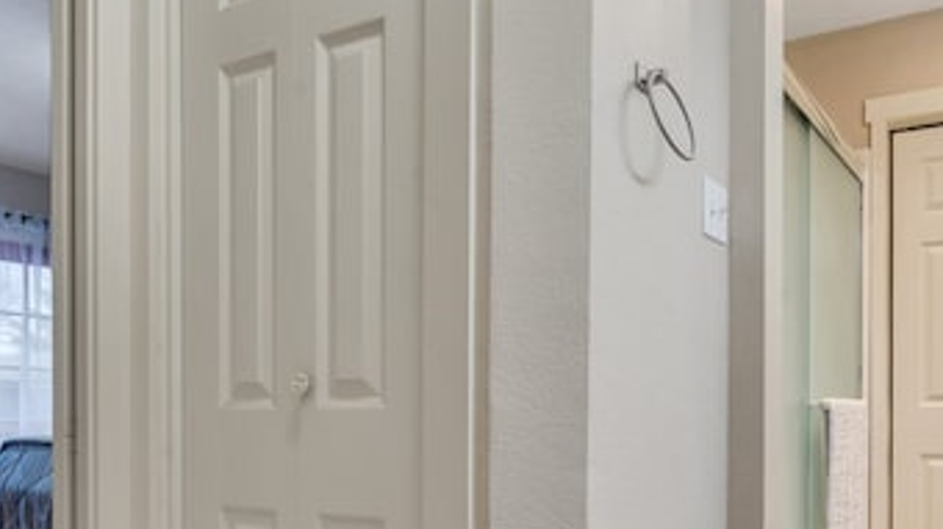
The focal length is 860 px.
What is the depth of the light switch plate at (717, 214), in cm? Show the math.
Endpoints: (716, 178), (716, 242)
Actual size ≈ 11.7 cm
Apparent size = 242 − 178 = 64 px
Distance from the camera = focal length × actual size ÷ apparent size = 860 × 11.7 ÷ 64 = 157.2 cm
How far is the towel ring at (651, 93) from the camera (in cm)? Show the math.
Endpoints: (640, 64), (695, 159)
Actual size ≈ 16.8 cm
Apparent size = √((695 − 640)² + (159 − 64)²) = 110 px
Distance from the camera = focal length × actual size ÷ apparent size = 860 × 16.8 ÷ 110 = 131.3 cm
